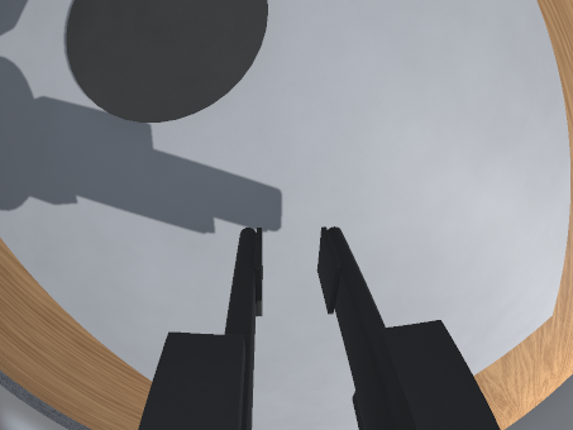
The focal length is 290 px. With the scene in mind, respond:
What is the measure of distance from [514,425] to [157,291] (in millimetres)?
1039

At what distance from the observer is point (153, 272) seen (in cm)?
14.3

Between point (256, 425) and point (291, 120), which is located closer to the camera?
point (291, 120)

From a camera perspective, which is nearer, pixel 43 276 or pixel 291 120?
pixel 291 120

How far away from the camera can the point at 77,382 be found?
0.635 feet

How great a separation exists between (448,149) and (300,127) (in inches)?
3.11

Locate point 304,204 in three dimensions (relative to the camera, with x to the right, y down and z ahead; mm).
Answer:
(8, -5, 135)

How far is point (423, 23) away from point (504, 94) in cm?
6.4

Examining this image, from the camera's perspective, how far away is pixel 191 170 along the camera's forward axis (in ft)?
0.401

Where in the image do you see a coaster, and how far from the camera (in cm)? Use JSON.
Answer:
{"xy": [167, 24], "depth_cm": 9.0}

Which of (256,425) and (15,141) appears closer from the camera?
(15,141)

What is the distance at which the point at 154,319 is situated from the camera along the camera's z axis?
0.158 meters

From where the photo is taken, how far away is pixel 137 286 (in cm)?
14.6

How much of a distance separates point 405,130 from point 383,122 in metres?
0.012

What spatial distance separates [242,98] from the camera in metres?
0.111

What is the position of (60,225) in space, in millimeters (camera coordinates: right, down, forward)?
(-128, 6, 125)

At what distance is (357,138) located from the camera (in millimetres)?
123

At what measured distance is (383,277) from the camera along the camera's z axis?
0.160 meters
